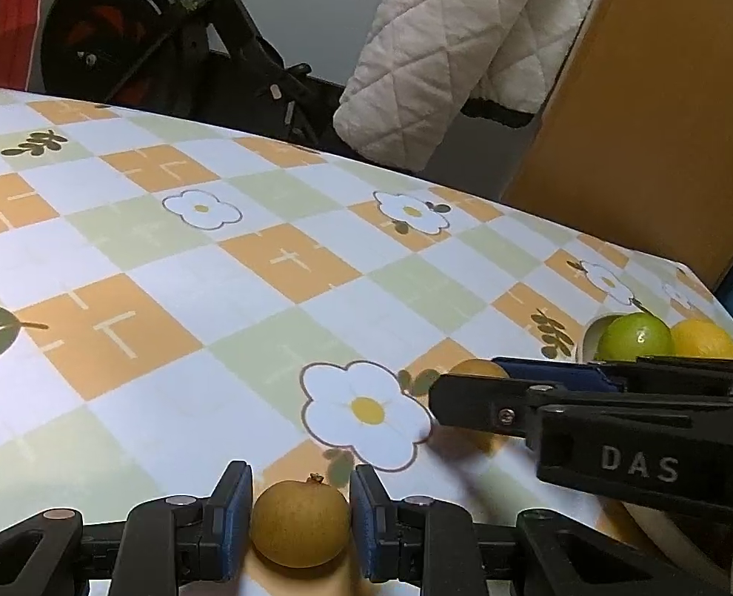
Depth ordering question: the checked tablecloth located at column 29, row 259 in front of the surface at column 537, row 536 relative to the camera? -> No
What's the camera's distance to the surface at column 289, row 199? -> 33.5 centimetres
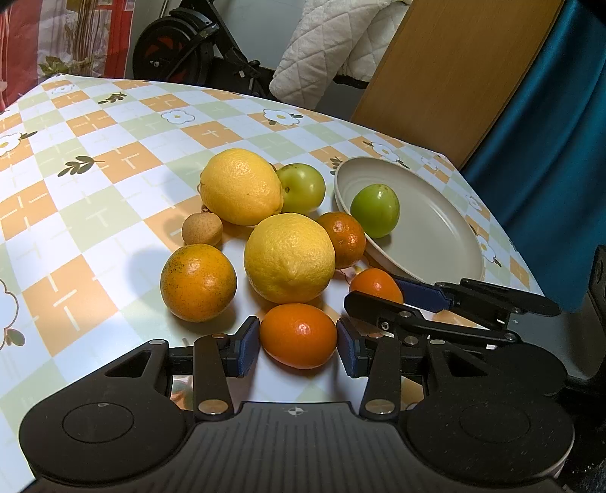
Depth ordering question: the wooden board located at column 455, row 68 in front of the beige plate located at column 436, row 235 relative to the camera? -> No
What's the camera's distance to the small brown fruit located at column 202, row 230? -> 18.1 centimetres
